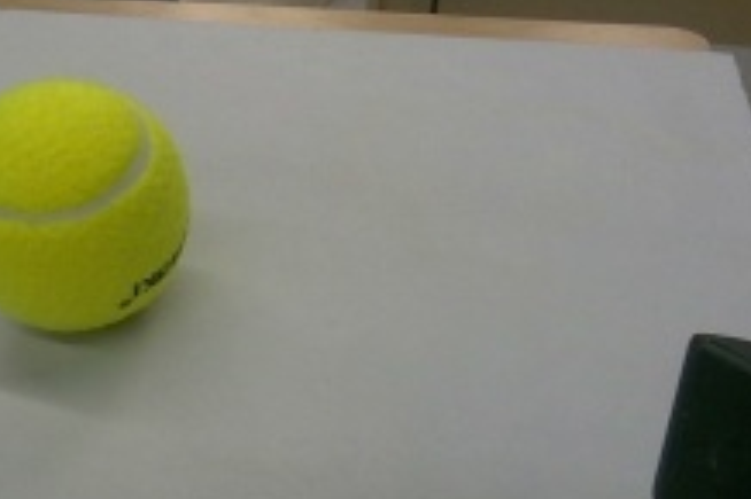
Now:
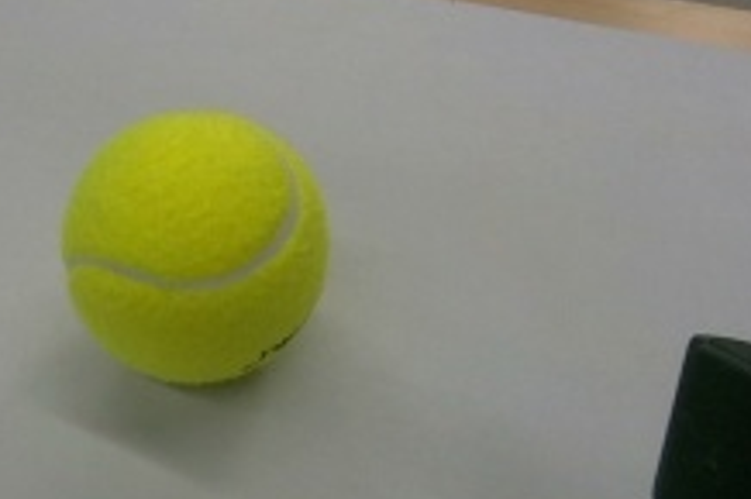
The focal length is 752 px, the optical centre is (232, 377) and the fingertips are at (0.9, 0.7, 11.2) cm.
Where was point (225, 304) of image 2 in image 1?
[87, 233]
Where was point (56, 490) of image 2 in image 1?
out of view
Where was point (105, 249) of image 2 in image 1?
out of view
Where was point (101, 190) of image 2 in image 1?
out of view
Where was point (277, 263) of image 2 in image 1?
[132, 194]
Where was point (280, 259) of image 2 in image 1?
[135, 191]
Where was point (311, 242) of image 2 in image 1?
[165, 178]
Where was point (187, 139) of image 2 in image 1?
[43, 95]
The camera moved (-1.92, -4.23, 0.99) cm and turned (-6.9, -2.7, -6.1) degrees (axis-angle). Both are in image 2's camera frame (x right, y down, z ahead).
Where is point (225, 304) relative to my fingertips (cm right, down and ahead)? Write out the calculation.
Match in image 1: (87, 233)
Lens distortion: small
With the camera's turn undone = (87, 233) rotated by (6.9, 2.7, 6.1) degrees = (141, 125)
Shift in y = 125 − 304 = -179 px
Pixels from centre = 125 − 377 = -252 px
Depth = (focal length × move down − pixels from centre × move ahead) / shift = (752 × (-4.23) − (-252) × 0.99) / (-179) = (-3180.96 − (-249.48)) / (-179) = -2931.48 / (-179) = 16.4 cm
Right of the camera = (x − centre x) × depth / focal length = (225 − 232) × 16.4 / 752 = -0.2 cm
Down from the camera = (y − centre y) × depth / focal length = (304 − 377) × 16.4 / 752 = -1.6 cm
Offset = (right, down, depth) − fingertips = (-0.2, -1.6, 16.4) − (0.9, 0.7, 11.2) = (-1.1, -2.3, 5.2) cm
Between the fingers? no
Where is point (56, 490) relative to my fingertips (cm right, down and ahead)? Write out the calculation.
Match in image 1: out of view, so can't triangulate
Estimated depth ≈ 17.9 cm
Right of the camera = (x − centre x) × depth / focal length = (56 − 232) × 17.9 / 752 = -4.2 cm
Down from the camera = (y − centre y) × depth / focal length = (490 − 377) × 17.9 / 752 = 2.7 cm
Offset = (right, down, depth) − fingertips = (-4.2, 2.7, 17.9) − (0.9, 0.7, 11.2) = (-5.1, 2.0, 6.7) cm
Between the fingers? no
